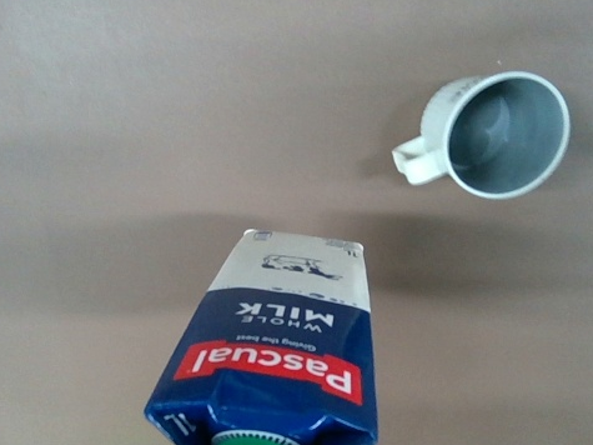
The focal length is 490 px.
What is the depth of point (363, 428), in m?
0.126
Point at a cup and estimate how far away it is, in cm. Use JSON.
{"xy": [494, 130], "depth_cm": 40.7}
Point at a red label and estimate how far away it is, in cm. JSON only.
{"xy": [331, 373], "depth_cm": 14.5}
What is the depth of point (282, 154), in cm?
42.7
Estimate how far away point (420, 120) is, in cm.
41.1
